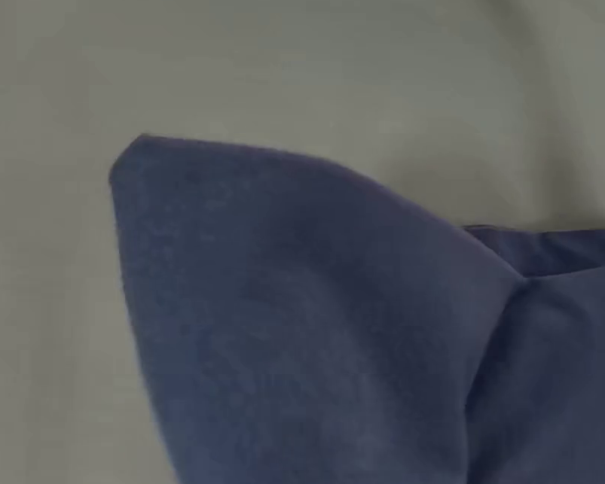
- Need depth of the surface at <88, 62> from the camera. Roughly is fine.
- About 201 mm
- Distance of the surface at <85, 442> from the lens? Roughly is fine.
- About 142 mm
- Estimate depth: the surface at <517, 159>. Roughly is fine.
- About 176 mm
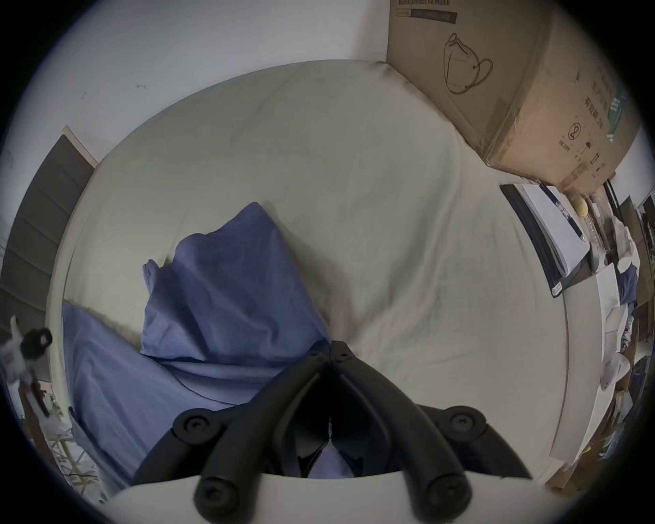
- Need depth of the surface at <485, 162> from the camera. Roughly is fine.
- About 200 mm
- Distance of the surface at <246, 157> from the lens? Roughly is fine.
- About 206 mm
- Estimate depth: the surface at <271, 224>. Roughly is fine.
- About 164 mm
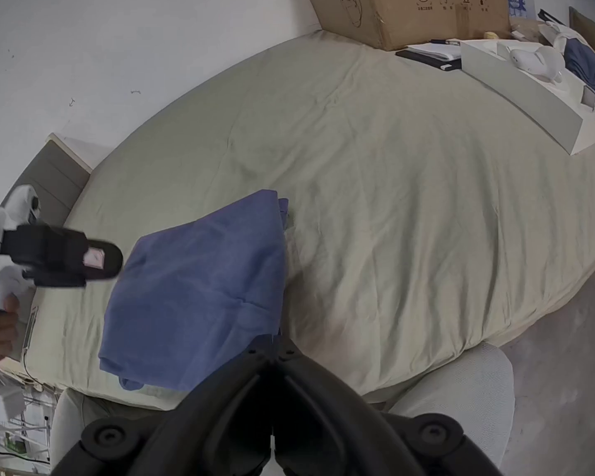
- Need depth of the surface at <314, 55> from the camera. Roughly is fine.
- About 560 mm
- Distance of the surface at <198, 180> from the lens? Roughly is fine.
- About 373 mm
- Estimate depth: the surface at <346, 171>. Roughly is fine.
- About 271 mm
